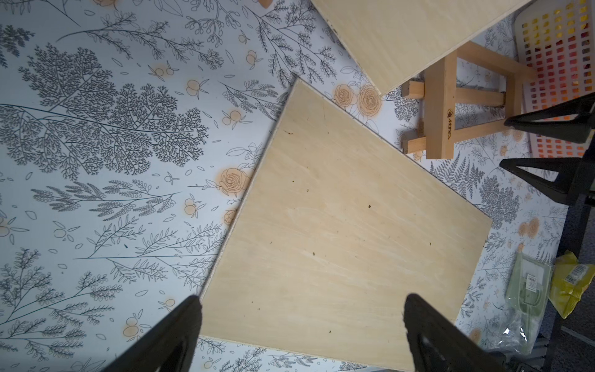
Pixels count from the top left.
depth at the plywood board at (352, 231) (centimetres):
29.3
depth at the wooden easel at (438, 92) (centimetres):
28.1
the wooden easel at (438, 92) side-to-side offset from the fingertips (centimetres; count right as positive):
18.6
the plywood board at (352, 231) left/right of gripper:
right
the wooden easel at (438, 92) vertical alignment error from the gripper's centerline, hand camera (centimetres; use signs: + is down):
-6.5
